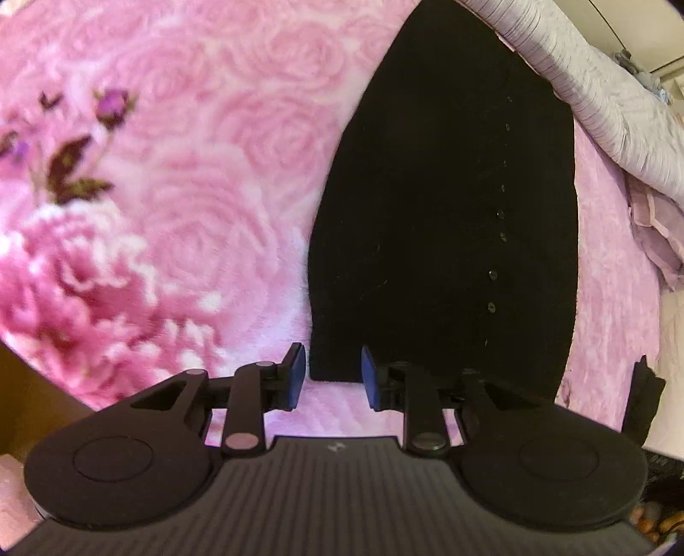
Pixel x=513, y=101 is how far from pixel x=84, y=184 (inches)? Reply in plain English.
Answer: I'd say 22.9 inches.
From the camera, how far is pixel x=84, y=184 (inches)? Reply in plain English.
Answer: The depth is 6.6 inches.
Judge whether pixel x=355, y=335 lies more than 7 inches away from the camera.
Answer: Yes
